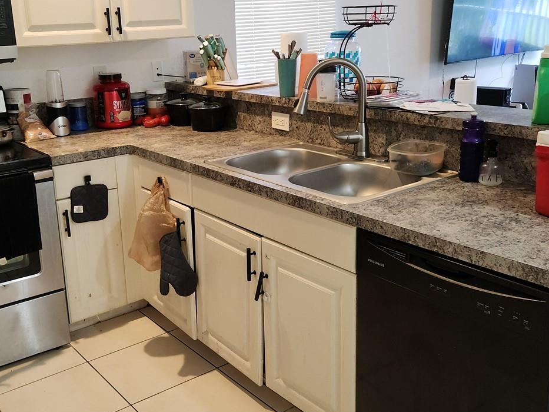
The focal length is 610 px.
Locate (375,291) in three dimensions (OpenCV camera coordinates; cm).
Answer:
(28, 24, 174)

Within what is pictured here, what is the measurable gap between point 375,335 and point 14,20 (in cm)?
200

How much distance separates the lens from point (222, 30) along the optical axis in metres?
3.61

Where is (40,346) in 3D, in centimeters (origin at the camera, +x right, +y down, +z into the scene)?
(-104, 63, 265)

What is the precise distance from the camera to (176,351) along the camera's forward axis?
2.70 metres

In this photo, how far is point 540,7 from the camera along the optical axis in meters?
5.50

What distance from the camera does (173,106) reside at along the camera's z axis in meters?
3.16

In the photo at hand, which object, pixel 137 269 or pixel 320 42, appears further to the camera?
pixel 320 42

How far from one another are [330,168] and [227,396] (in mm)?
975

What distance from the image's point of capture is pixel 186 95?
3.35m

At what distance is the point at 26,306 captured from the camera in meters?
2.56

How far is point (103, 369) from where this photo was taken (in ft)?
8.41

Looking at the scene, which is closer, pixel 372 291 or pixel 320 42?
pixel 372 291

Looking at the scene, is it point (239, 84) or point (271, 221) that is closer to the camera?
point (271, 221)

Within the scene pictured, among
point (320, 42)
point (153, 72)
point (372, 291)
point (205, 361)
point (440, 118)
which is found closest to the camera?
point (372, 291)

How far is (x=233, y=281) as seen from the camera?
2283 mm

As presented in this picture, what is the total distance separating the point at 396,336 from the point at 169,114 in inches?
76.6

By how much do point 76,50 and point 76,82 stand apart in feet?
0.53

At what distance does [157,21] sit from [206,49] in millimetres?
321

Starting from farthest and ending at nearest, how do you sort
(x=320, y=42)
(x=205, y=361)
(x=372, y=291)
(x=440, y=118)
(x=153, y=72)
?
(x=320, y=42)
(x=153, y=72)
(x=205, y=361)
(x=440, y=118)
(x=372, y=291)

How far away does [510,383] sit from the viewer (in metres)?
1.45

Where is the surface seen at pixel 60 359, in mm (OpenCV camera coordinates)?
(-951, 679, 2645)

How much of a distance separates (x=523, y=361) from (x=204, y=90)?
219 centimetres
